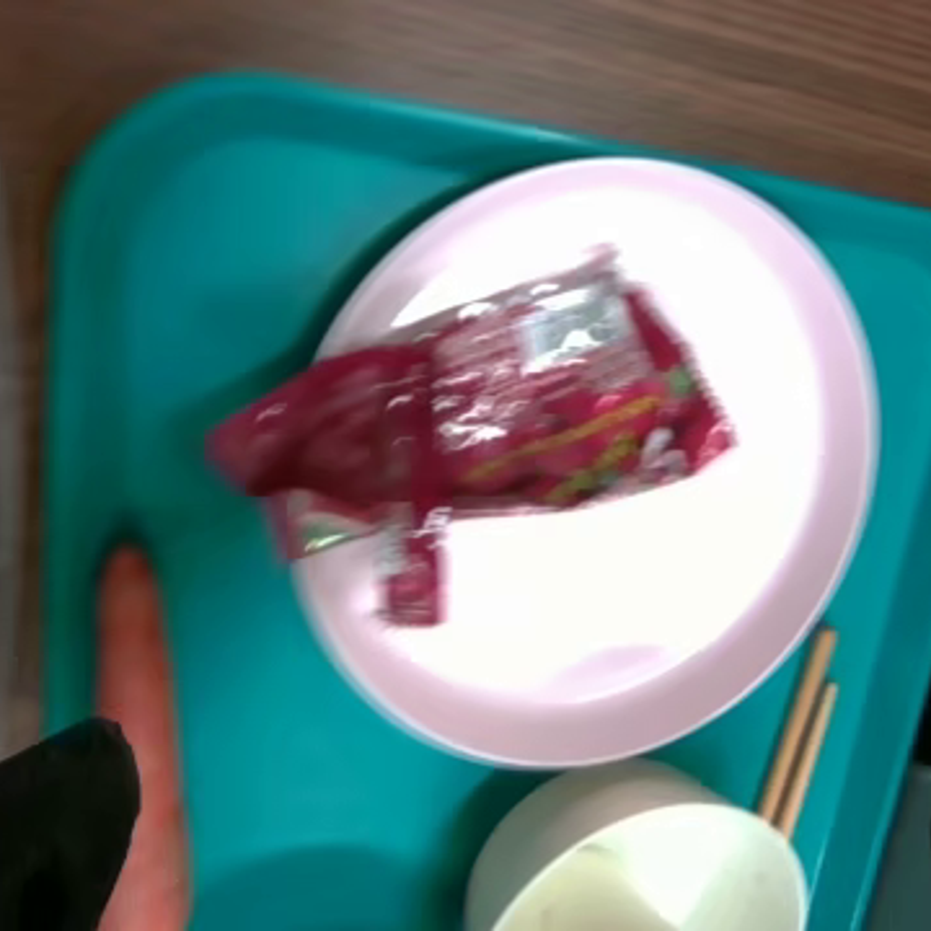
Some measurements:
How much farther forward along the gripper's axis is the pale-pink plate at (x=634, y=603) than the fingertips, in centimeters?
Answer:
Roughly 16.2 centimeters ahead of the tips.
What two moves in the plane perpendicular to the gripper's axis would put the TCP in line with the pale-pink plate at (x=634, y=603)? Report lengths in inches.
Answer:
You'd move 1.3 inches to the right and 3.6 inches down.
